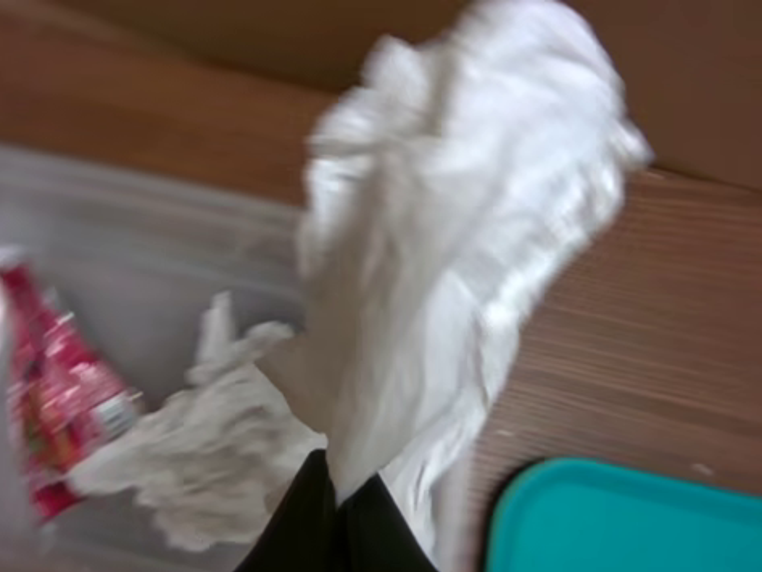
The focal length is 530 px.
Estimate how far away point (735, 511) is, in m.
0.298
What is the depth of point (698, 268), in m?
0.350
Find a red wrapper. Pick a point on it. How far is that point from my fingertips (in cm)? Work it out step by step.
Where the fingertips would meet: at (333, 476), depth ≈ 9.5 cm
Red wrapper: at (71, 397), depth ≈ 28.7 cm
Ahead = object depth − fingertip depth = 28.7 − 9.5 = 19.2 cm
Right of the fingertips ≈ -14.6 cm
Down from the fingertips ≈ 2.5 cm
Total distance = √(ahead² + right² + down²) = √(19.2² + (-14.6)² + 2.5²) = 24.2 cm
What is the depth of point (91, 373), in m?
0.292
